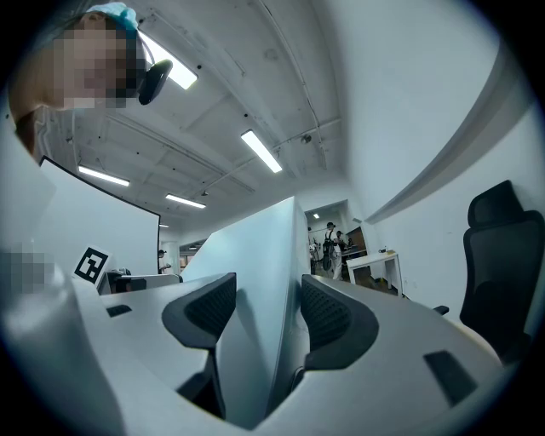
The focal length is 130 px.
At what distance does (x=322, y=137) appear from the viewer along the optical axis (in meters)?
2.226

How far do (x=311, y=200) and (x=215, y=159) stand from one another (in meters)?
2.618

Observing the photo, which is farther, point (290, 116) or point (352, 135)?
point (290, 116)

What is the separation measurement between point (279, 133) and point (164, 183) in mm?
3780

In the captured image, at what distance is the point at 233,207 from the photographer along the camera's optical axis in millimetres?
4707

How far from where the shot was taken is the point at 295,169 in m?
3.245

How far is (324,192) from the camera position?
3243mm

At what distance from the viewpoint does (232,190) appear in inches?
176.04

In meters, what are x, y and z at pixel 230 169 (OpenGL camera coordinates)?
(-0.976, 1.138, -3.141)

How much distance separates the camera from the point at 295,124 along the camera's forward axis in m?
2.125

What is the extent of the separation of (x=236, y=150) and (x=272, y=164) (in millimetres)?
968

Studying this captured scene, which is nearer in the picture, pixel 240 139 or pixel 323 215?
pixel 240 139

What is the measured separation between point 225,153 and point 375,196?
304.5 centimetres

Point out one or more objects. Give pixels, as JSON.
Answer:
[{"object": "folder", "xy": [264, 281]}, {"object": "black chair", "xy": [497, 256]}]

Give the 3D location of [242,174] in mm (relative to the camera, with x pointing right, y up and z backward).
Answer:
(-739, 1110, -3522)

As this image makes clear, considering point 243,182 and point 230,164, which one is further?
point 243,182

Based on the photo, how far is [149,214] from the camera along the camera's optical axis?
3.368 feet

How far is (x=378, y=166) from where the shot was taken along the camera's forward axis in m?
1.225
